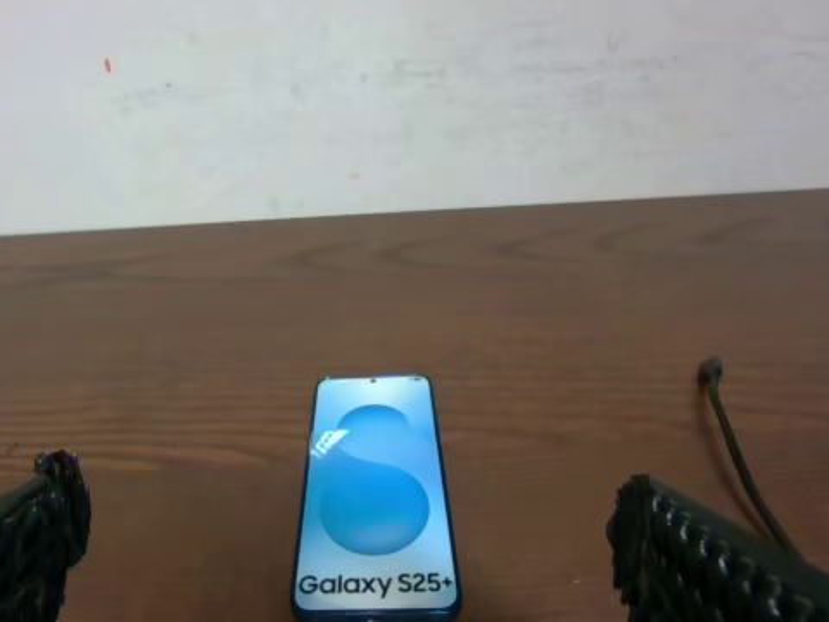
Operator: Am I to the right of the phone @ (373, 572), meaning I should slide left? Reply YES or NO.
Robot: NO
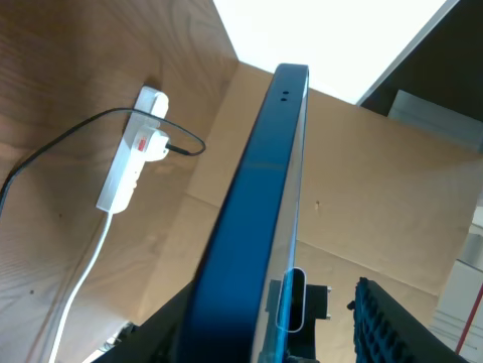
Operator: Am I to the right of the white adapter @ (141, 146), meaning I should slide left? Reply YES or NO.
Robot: YES
